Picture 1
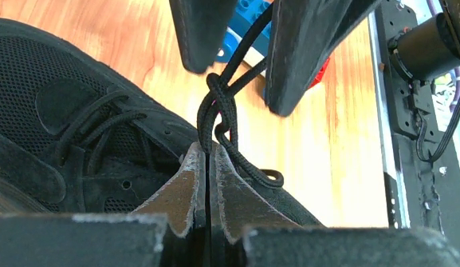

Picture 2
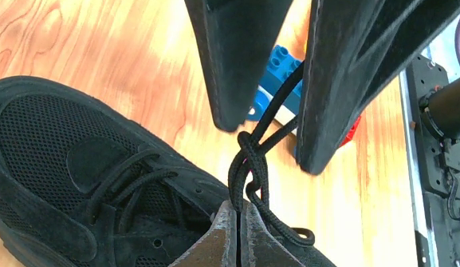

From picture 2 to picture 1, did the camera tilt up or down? down
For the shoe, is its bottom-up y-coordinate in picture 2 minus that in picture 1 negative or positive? negative
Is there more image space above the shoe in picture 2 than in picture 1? yes
